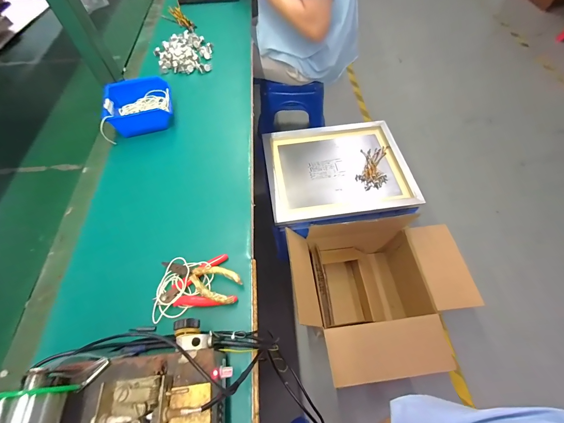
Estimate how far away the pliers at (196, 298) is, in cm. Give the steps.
Edges: (162, 264), (227, 255)
Physical size across the view: about 10.0 cm
Size in the image = sqrt((227 - 162)^2 + (264 - 255)^2) = 66 px
Focal length: about 270 px
Depth = focal length * physical size / size in the image = 270 * 10.0 / 66 = 40.9 cm
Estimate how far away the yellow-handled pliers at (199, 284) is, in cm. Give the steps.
Edges: (159, 297), (235, 300)
Physical size across the view: about 11.5 cm
Size in the image = sqrt((235 - 159)^2 + (300 - 297)^2) = 76 px
Depth = focal length * physical size / size in the image = 270 * 11.5 / 76 = 40.9 cm
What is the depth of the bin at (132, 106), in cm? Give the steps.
Edges: (102, 106), (172, 106)
Physical size across the view: about 15.8 cm
Size in the image = 172 - 102 = 70 px
Depth = focal length * physical size / size in the image = 270 * 15.8 / 70 = 60.9 cm
